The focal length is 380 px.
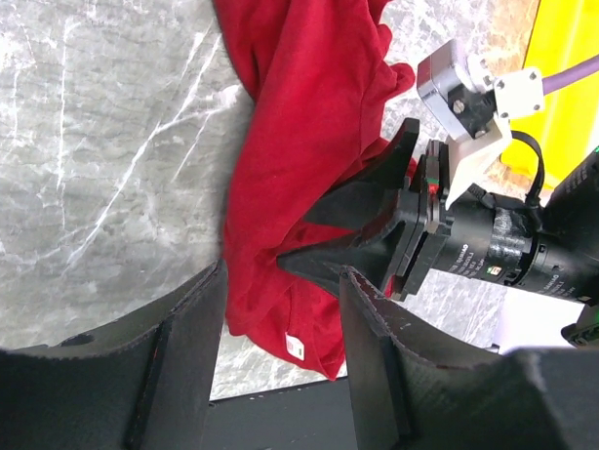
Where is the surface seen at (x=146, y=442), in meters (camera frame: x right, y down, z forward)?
(-0.030, 0.043, 0.075)

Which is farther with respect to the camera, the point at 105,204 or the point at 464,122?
the point at 105,204

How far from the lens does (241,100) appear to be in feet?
0.993

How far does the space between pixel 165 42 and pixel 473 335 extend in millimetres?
706

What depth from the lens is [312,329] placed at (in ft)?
1.216

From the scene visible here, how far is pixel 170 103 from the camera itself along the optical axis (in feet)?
0.877

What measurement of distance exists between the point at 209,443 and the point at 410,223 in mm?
288

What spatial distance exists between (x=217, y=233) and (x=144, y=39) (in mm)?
148

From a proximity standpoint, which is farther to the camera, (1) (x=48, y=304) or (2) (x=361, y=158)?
(2) (x=361, y=158)

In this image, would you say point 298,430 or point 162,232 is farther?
point 298,430

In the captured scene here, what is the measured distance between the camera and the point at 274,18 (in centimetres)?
28.0

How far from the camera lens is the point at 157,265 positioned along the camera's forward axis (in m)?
0.286

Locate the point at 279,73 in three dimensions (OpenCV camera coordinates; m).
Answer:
(-0.014, -0.106, 0.269)

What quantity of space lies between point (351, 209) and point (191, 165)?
128 mm

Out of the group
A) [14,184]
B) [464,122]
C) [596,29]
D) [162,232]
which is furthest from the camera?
[596,29]

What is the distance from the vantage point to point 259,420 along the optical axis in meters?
0.385

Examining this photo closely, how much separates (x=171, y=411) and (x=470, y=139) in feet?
0.604

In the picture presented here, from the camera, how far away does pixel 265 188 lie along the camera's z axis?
27.4 centimetres

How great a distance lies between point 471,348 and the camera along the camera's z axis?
0.233 ft

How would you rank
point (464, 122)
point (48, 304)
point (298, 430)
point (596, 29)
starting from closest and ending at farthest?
point (464, 122), point (48, 304), point (298, 430), point (596, 29)

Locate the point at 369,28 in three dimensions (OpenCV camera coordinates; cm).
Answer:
(5.1, -14.3, 27.8)

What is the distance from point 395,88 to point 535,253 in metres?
0.166

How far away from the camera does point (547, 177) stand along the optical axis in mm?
643
